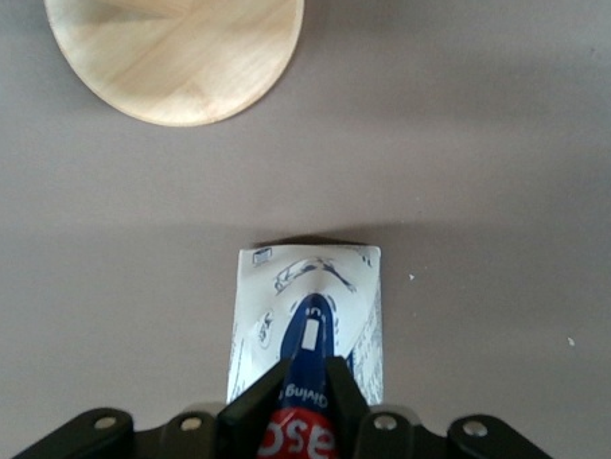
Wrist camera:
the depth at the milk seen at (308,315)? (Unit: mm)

around 179 mm

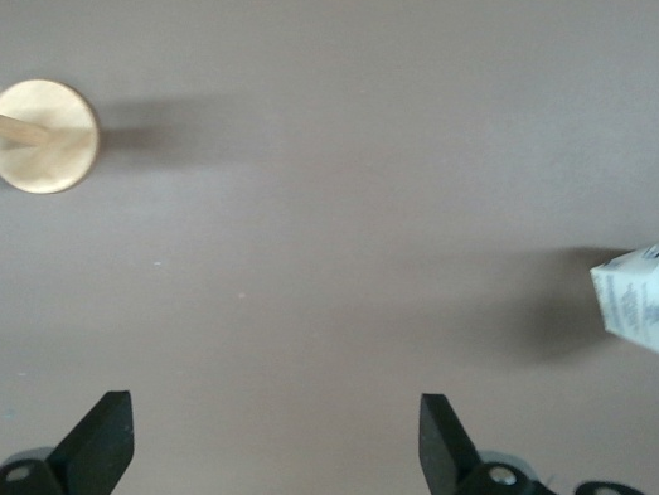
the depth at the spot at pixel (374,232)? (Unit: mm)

around 540 mm

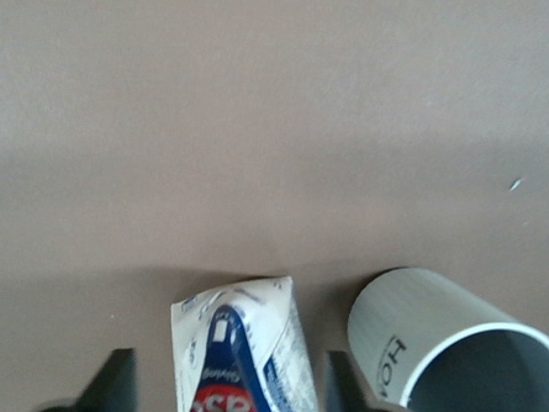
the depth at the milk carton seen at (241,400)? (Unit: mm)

around 137 mm

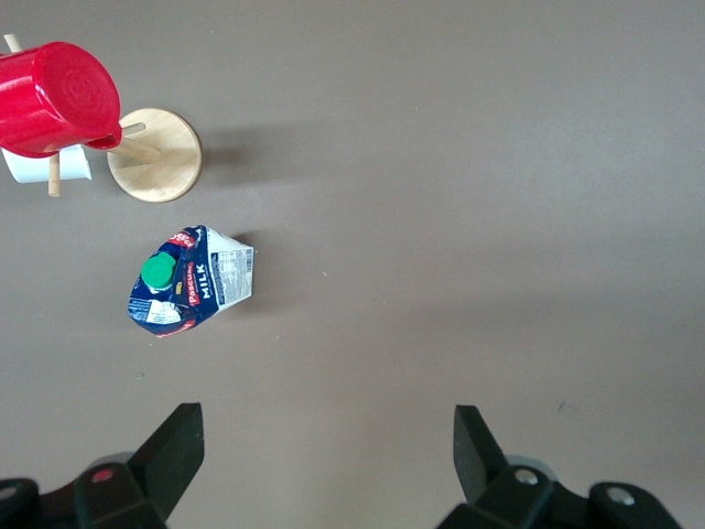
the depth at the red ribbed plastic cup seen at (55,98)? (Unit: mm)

around 286 mm

